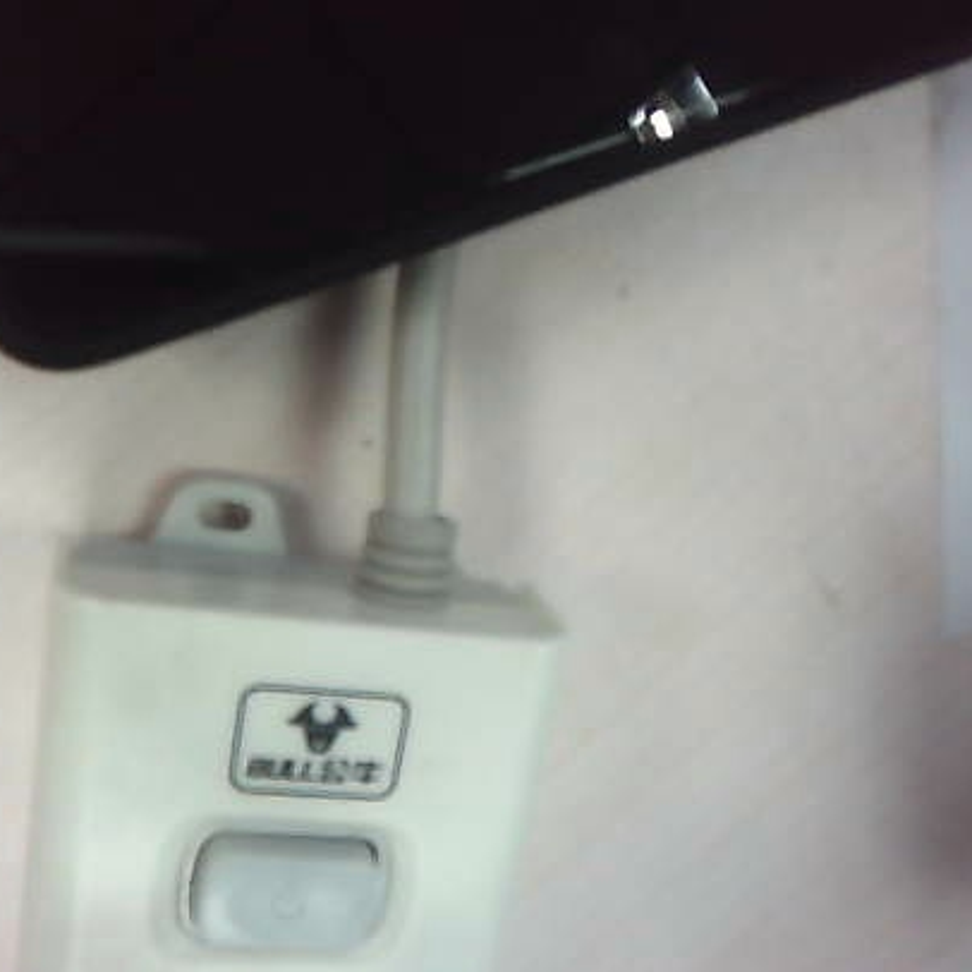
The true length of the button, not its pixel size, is 23 mm.
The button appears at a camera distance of 121 mm.
